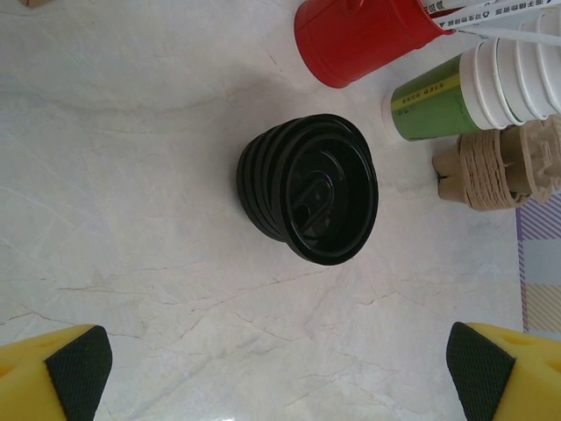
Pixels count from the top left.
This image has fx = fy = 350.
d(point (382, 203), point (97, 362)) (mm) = 344
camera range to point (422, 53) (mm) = 482
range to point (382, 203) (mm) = 385
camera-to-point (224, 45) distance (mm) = 274
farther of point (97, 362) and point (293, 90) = point (293, 90)
